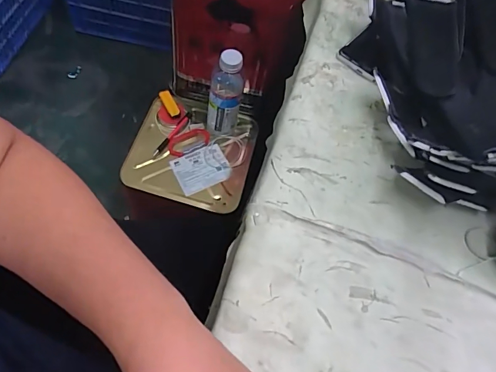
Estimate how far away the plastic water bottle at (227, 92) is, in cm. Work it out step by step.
Edge pixels: (232, 48), (220, 135)
Physical size ≈ 17.4 cm
Size in the image = √((232 - 220)² + (135 - 48)²) = 88 px
Focal length ≈ 400 px
Distance = focal length × physical size / size in the image = 400 × 17.4 / 88 = 79.1 cm
